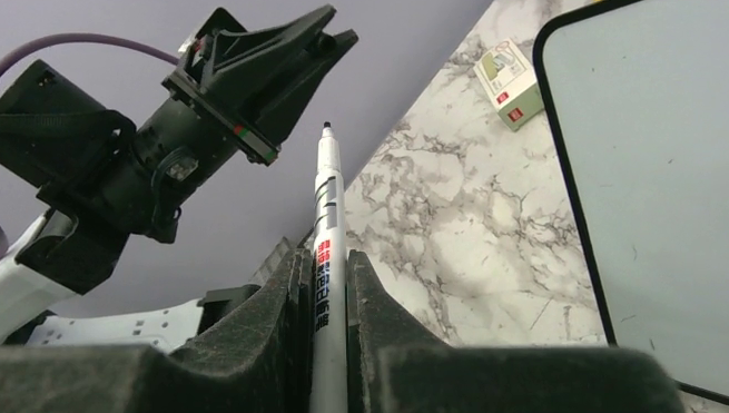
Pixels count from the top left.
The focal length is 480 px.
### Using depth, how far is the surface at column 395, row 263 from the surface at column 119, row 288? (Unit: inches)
About 17 inches.

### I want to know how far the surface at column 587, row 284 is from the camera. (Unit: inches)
About 14 inches.

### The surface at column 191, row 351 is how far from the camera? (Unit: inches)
That's 3 inches.

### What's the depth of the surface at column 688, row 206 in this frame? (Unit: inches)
It's roughly 9 inches from the lens.

